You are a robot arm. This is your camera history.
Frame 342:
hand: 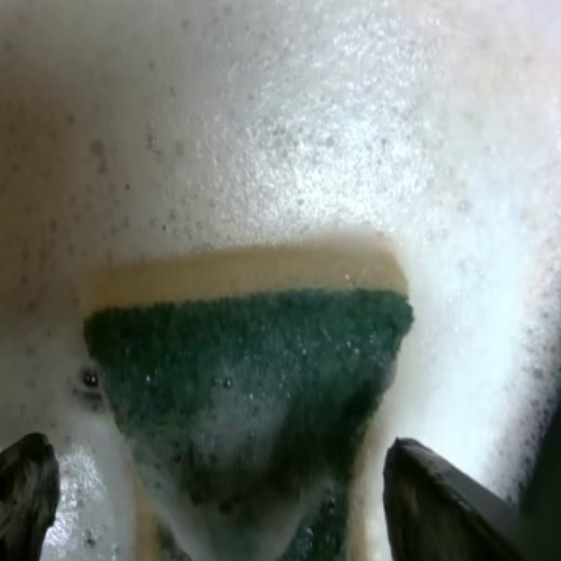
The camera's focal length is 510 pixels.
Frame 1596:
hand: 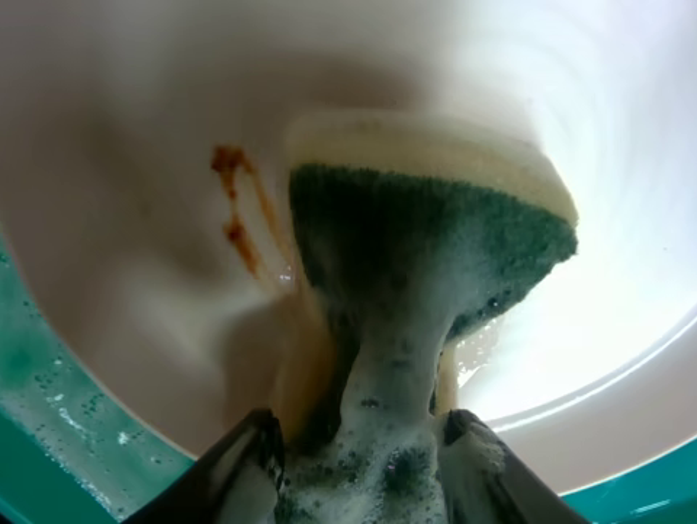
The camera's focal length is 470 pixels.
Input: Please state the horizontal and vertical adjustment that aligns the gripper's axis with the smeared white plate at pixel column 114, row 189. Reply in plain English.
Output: The end effector points straight at the smeared white plate at pixel column 114, row 189 after shifting 5.4 cm left and 4.1 cm up.
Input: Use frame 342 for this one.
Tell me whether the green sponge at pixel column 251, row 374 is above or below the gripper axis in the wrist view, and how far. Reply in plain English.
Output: In the gripper's frame, the green sponge at pixel column 251, row 374 sits relative to its pointing line, up or down, at 1.8 cm up.
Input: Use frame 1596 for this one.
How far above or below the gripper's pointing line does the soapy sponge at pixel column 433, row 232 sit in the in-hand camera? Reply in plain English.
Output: In the wrist view, the vertical jog that puts the tool tip in line with the soapy sponge at pixel column 433, row 232 is 4.2 cm up.
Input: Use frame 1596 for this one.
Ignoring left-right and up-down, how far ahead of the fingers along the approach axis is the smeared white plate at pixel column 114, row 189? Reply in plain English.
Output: Measured along the approach axis, the fingertips are short of the smeared white plate at pixel column 114, row 189 by 2.9 cm.
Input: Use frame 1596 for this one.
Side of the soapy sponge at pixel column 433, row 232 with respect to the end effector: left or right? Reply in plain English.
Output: With the gripper as reference, the soapy sponge at pixel column 433, row 232 sits to the right.
